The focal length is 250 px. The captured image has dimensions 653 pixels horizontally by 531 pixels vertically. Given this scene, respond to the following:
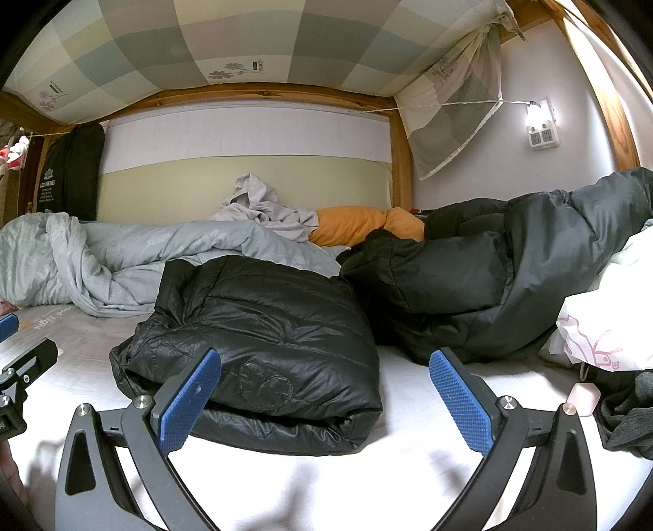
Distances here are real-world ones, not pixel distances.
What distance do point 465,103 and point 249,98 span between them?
0.867 meters

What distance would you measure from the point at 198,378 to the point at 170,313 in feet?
0.592

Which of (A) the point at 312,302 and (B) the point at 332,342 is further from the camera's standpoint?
(A) the point at 312,302

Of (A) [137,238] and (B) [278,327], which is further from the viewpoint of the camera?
(A) [137,238]

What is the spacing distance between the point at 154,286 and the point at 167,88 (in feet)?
2.872

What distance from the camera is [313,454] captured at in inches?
6.74

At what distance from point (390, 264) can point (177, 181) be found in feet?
3.233

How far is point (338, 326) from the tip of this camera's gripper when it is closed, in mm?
95

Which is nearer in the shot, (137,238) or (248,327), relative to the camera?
(248,327)

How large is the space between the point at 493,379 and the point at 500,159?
657mm

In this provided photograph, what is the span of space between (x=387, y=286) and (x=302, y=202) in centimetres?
80.8

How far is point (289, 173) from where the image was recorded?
989 mm

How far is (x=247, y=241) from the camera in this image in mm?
629

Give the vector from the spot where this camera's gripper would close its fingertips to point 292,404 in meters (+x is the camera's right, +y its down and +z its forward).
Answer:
(-0.026, 0.057, 0.037)

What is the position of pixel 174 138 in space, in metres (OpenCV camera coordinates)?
(-0.665, -0.609, 0.834)

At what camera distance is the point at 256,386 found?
0.169m

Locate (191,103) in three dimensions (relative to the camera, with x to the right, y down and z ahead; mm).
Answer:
(-603, -778, 806)

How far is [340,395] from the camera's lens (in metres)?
0.167

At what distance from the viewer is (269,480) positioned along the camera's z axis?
0.465 feet

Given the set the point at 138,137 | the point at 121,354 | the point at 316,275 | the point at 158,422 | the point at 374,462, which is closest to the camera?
the point at 158,422

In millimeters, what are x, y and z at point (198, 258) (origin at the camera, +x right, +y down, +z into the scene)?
(-344, -51, 618)

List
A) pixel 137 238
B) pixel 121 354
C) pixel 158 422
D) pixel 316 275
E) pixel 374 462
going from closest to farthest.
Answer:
pixel 158 422
pixel 374 462
pixel 121 354
pixel 316 275
pixel 137 238

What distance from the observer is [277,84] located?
83.8 cm

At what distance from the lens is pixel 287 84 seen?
0.845 meters

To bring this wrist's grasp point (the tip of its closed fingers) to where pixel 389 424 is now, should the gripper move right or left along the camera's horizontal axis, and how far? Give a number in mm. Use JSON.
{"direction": "right", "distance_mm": 60}

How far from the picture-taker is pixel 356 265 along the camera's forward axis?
13.70 inches

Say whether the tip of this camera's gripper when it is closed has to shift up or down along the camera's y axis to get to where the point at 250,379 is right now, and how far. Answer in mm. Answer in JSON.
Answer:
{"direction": "down", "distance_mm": 39}
